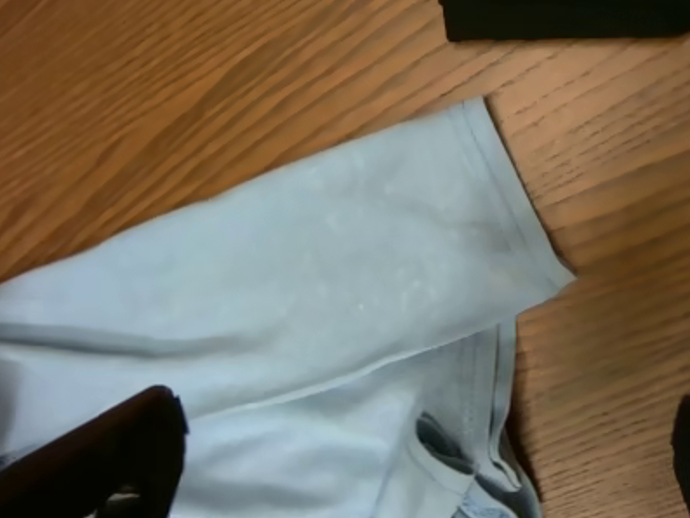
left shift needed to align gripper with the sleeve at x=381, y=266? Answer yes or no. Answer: yes
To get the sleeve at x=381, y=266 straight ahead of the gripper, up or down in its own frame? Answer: Move down.
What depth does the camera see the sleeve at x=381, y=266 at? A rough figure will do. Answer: The sleeve at x=381, y=266 sits about 10 inches away.
